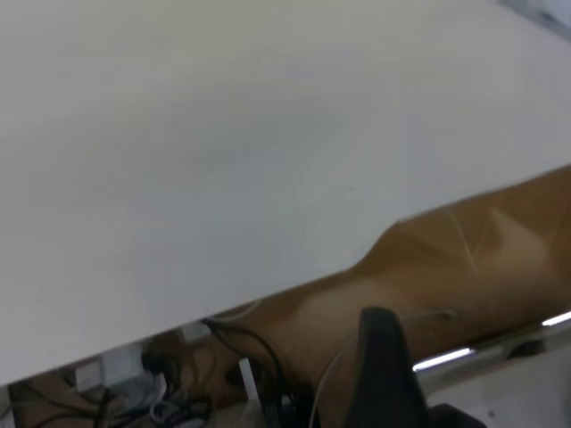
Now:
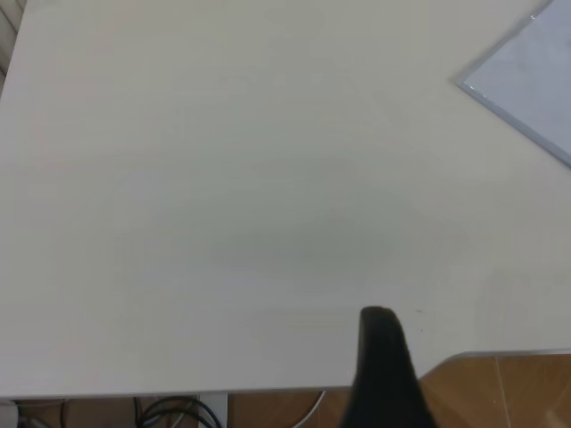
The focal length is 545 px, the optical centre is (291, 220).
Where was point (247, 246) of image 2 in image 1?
[156, 171]
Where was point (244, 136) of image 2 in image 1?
[112, 43]
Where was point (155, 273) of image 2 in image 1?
[66, 228]
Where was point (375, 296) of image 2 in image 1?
[303, 188]
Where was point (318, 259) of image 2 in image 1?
[235, 164]
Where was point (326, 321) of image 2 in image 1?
[261, 227]
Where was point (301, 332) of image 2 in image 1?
[238, 246]
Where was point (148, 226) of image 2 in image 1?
[39, 179]
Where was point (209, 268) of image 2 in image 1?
[122, 207]
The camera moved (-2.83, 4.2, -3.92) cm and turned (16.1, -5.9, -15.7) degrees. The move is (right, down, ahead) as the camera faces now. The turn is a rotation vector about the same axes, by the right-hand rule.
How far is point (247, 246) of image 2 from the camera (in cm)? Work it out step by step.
In image 1: (156, 171)
Lens distortion: small
Without the rotation = (156, 171) rotated by (-16.1, 5.9, 15.7) degrees = (210, 296)
Parallax in y = 296 − 246 = 50 px
Pixels from centre = 296 − 220 = 76 px
Depth = (focal length × move down − pixels from centre × move ahead) / parallax = (545 × 4.2 − 76 × (-3.92)) / 50 = (2289 − (-297.92)) / 50 = 2586.92 / 50 = 51.7 cm
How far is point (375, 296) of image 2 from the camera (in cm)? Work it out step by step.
In image 1: (303, 188)
Lens distortion: small
Without the rotation = (303, 188) rotated by (-16.1, 5.9, 15.7) degrees = (347, 354)
Parallax in y = 354 − 296 = 58 px
Pixels from centre = 354 − 220 = 134 px
Depth = (focal length × move down − pixels from centre × move ahead) / parallax = (545 × 4.2 − 134 × (-3.92)) / 58 = (2289 − (-525.28)) / 58 = 2814.28 / 58 = 48.5 cm
